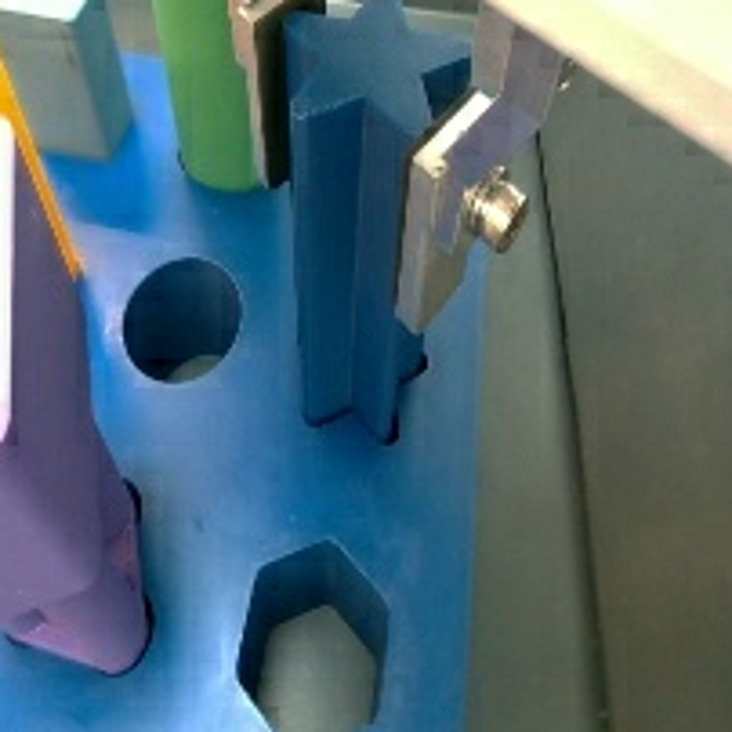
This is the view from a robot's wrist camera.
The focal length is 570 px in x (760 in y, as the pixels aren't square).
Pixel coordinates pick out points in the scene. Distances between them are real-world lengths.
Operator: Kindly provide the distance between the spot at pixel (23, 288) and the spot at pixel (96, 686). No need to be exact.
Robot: approximately 10 centimetres
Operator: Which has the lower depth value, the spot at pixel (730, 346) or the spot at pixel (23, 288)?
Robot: the spot at pixel (23, 288)
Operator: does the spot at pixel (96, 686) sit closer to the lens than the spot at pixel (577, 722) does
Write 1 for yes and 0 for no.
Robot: 1
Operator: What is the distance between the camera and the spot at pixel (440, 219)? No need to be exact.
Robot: approximately 11 centimetres
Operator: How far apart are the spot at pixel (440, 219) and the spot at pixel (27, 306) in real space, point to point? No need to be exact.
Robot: approximately 7 centimetres
